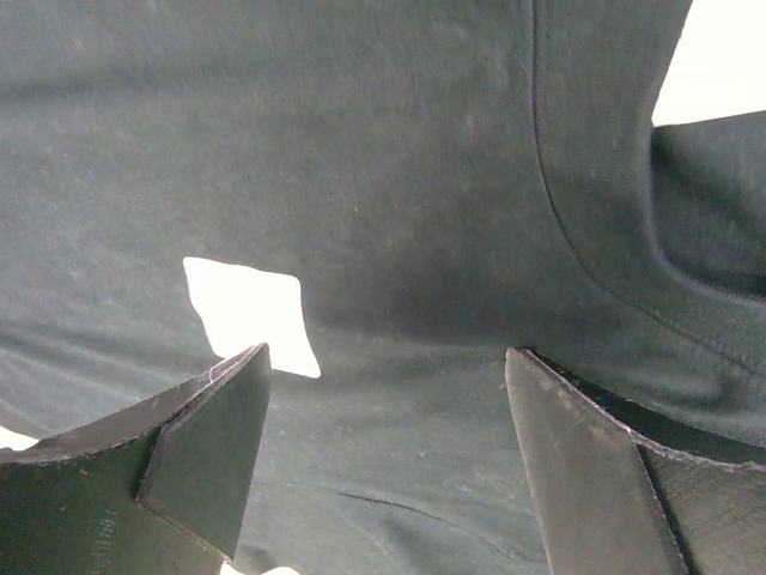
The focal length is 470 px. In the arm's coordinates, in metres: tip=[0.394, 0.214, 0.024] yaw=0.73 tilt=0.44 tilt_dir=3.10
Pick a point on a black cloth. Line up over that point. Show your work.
Black cloth: pixel (453, 168)
Spot straight below the gripper: (400, 328)
Offset right in the picture ≈ 0.014 m
Offset up in the picture ≈ 0.058 m
Picture right, in the arm's axes = (cos(yaw), sin(yaw)) = (cos(0.73), sin(0.73)) = (0.745, 0.667)
Picture up, in the arm's axes = (-sin(yaw), cos(yaw)) = (-0.667, 0.745)
Move = offset right * picture right + offset up * picture up = 0.014 * (0.745, 0.667) + 0.058 * (-0.667, 0.745) = (-0.028, 0.053) m
New position = tip + move = (0.394, 0.214) + (-0.028, 0.053) = (0.366, 0.267) m
Distance to move = sqrt((-0.028)^2 + 0.053^2) = 0.060 m
Already lined up (within 0.02 m)? 0.060 >= 0.02, so no
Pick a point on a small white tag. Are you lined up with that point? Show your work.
Small white tag: pixel (248, 306)
Spot straight below the gripper: (400, 328)
Offset right in the picture ≈ -0.061 m
Offset up in the picture ≈ -0.003 m
Picture right, in the arm's axes = (cos(yaw), sin(yaw)) = (cos(0.73), sin(0.73)) = (0.745, 0.667)
Picture up, in the arm's axes = (-sin(yaw), cos(yaw)) = (-0.667, 0.745)
Move = offset right * picture right + offset up * picture up = -0.061 * (0.745, 0.667) + (-0.003) * (-0.667, 0.745) = (-0.043, -0.043) m
New position = tip + move = (0.394, 0.214) + (-0.043, -0.043) = (0.351, 0.171) m
Distance to move = sqrt((-0.043)^2 + (-0.043)^2) = 0.061 m
Lined up (within 0.02 m)? 0.061 >= 0.02, so no
